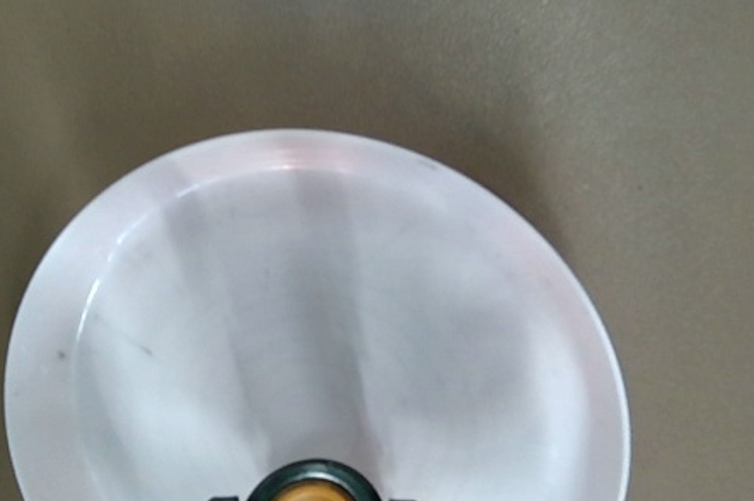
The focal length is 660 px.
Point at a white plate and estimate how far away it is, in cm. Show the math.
Location: (275, 299)
Edges: (8, 361), (620, 376)
Size in the image = sqrt((620 - 8)^2 + (376 - 361)^2) = 612 px
Physical size: about 17.8 cm
Depth = focal length * physical size / size in the image = 660 * 17.8 / 612 = 19.2 cm
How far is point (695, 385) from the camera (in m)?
0.191
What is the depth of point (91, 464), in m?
0.212
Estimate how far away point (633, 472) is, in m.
0.200
